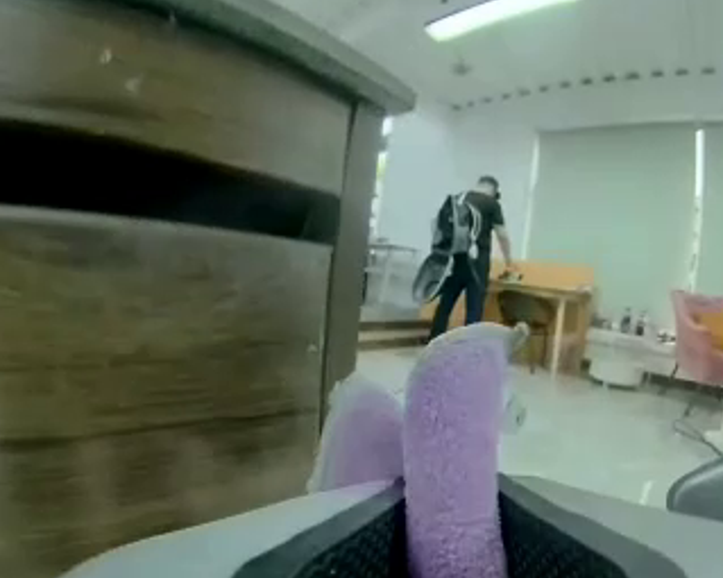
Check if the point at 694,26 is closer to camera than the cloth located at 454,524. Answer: No.
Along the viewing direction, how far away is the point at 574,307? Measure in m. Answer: 2.700 metres.
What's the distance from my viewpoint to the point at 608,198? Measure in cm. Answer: 283.1 centimetres.
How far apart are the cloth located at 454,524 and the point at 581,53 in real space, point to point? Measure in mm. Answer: 3696 millimetres.
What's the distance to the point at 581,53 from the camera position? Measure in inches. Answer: 92.3 inches.
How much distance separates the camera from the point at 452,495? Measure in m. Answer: 0.073 metres.
